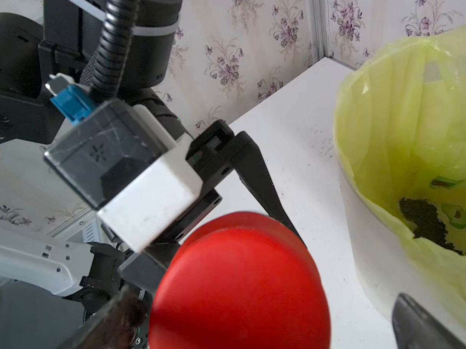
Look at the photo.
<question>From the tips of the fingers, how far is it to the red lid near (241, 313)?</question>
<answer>0.4 inches</answer>
